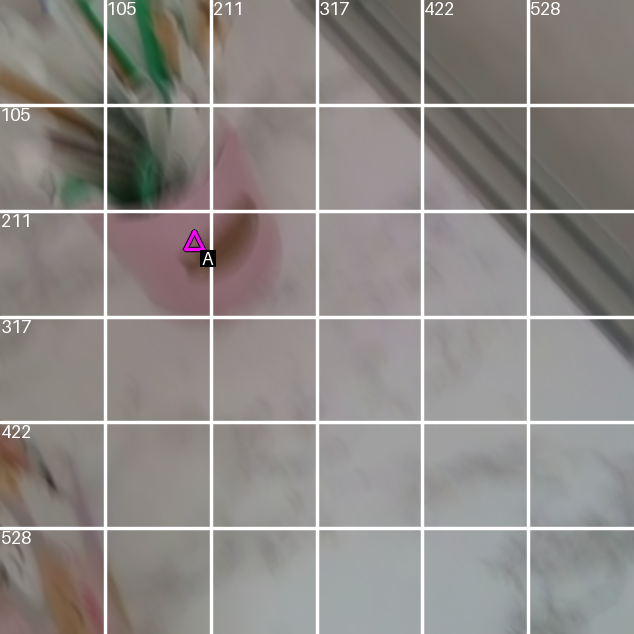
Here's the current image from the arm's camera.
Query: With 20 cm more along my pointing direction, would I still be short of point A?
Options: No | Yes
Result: Yes
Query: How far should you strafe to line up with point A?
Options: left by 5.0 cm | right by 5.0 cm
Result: left by 5.0 cm
